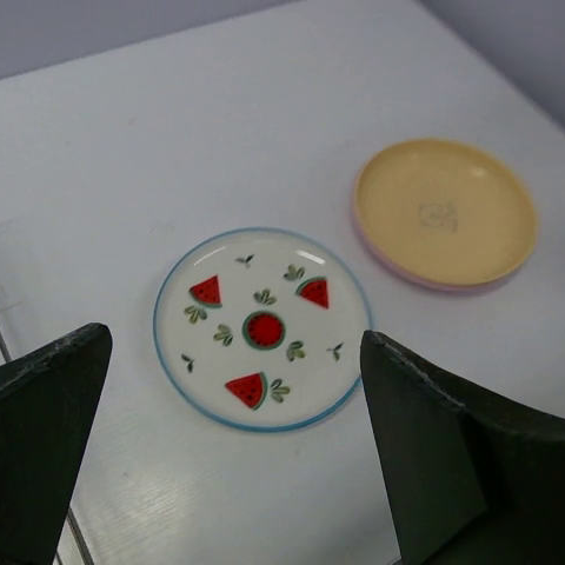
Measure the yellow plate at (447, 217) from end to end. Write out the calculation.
Physical span ≈ 20.2 cm
Edges: (354, 193), (535, 233)
Apparent span = √((535 - 354)² + (233 - 193)²) = 185 px
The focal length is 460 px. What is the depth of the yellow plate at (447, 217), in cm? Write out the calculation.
Distance = focal length · physical span / apparent span = 460 · 20.2 / 185 = 50.2 cm
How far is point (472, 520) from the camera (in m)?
0.07
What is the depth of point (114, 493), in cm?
38.0
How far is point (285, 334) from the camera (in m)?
0.45
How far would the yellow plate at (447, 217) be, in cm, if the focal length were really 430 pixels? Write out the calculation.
Distance = focal length · physical span / apparent span = 430 · 20.2 / 185 = 47.0 cm
